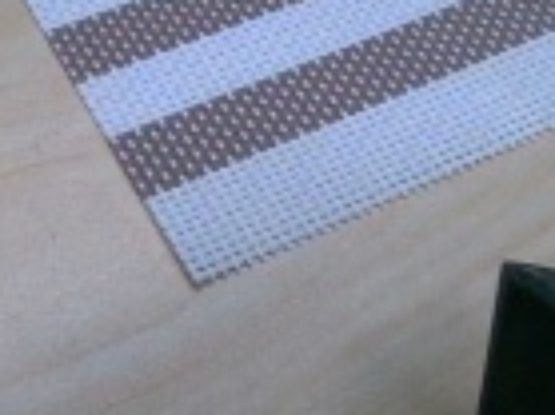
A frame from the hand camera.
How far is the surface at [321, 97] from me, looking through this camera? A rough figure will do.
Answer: roughly 13 centimeters
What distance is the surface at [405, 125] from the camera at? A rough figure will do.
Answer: roughly 13 centimeters
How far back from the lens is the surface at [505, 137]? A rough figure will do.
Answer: roughly 14 centimeters
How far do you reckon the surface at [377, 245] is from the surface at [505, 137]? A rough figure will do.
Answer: roughly 3 centimeters
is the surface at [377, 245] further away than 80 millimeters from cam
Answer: yes
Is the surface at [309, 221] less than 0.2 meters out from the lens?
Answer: yes
